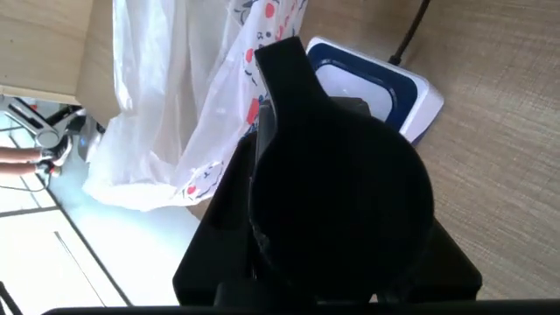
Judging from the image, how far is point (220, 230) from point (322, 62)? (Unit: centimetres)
15.5 centimetres.
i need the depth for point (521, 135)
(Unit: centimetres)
18.3 centimetres.
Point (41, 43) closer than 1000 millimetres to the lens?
Yes.
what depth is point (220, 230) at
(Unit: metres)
0.079 metres.
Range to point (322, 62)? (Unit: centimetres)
20.0 centimetres.
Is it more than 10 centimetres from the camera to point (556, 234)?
Yes.
